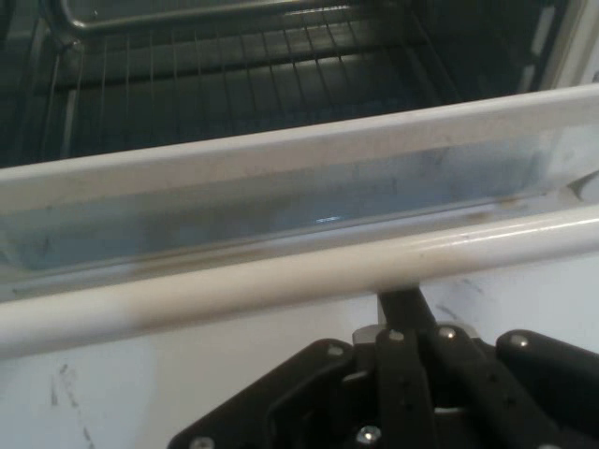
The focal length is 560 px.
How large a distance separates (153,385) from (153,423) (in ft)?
0.089

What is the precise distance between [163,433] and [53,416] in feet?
0.250

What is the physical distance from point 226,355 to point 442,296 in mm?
171

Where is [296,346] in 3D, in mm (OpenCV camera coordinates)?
(-3, 91, 419)

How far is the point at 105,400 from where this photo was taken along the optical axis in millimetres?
397

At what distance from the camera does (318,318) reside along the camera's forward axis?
17.09 inches

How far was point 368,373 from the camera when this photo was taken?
131mm

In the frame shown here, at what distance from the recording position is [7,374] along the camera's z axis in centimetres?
40.4

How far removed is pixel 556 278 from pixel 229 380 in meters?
0.265

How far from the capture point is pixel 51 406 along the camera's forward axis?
1.287 ft

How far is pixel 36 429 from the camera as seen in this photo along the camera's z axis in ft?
1.245

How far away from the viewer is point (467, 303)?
43.7 cm

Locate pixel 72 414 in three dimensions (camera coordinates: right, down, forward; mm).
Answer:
(-155, 131, 390)

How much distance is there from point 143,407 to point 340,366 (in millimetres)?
306

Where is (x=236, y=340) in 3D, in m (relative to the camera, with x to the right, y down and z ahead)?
(-0.048, 0.088, 0.425)

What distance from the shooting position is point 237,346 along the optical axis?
1.382ft

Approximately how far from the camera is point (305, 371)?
0.407 ft
